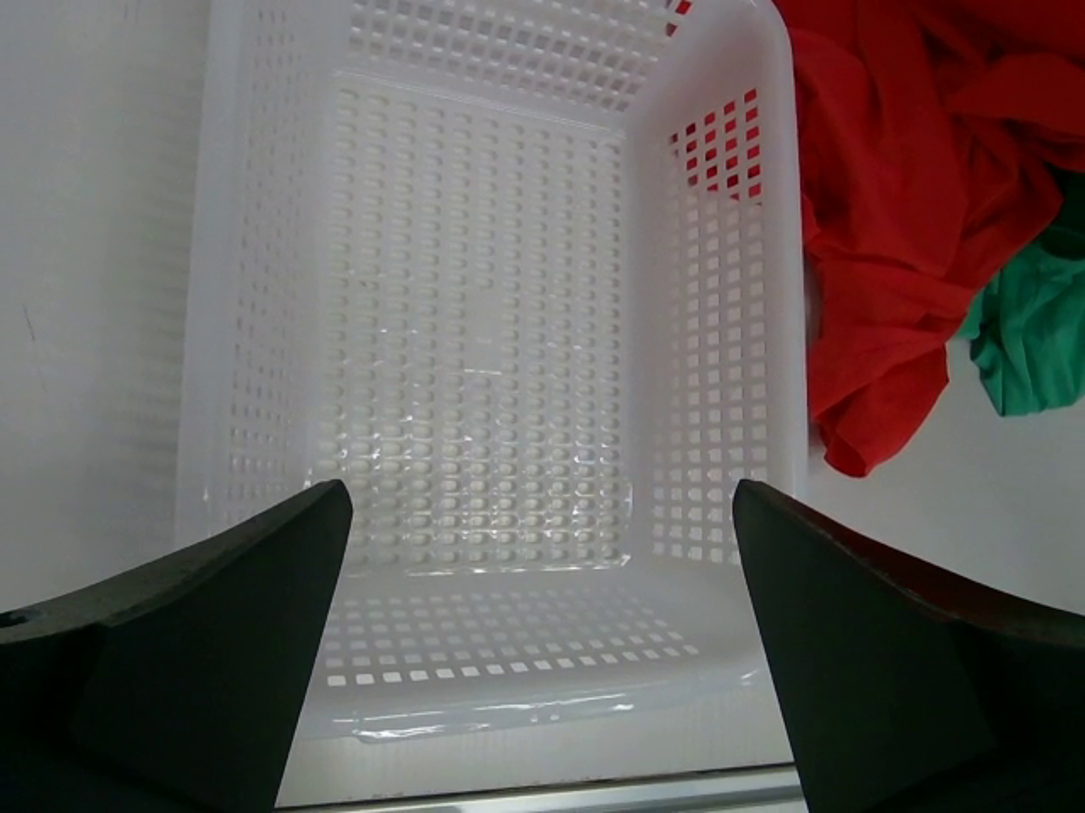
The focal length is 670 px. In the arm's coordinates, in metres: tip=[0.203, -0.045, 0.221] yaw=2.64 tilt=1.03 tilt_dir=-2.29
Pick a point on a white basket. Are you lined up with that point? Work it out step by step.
White basket: at (495, 280)
Spot straight below the gripper: (407, 491)
Offset right in the image: about 0.047 m
Offset up in the image: about 0.119 m
Image right, in the arm's axes = (cos(yaw), sin(yaw)) = (cos(2.64), sin(2.64)) = (-0.877, 0.481)
Image up, in the arm's axes = (-sin(yaw), cos(yaw)) = (-0.481, -0.877)
Move = offset right * image right + offset up * image up = 0.047 * (-0.877, 0.481) + 0.119 * (-0.481, -0.877) = (-0.098, -0.082) m
Goal = tip + move = (0.203, -0.045) + (-0.098, -0.082) = (0.105, -0.127) m
Length of the move = sqrt((-0.098)^2 + (-0.082)^2) = 0.128 m
Lined up (within 0.02 m)? 0.128 >= 0.02, so no
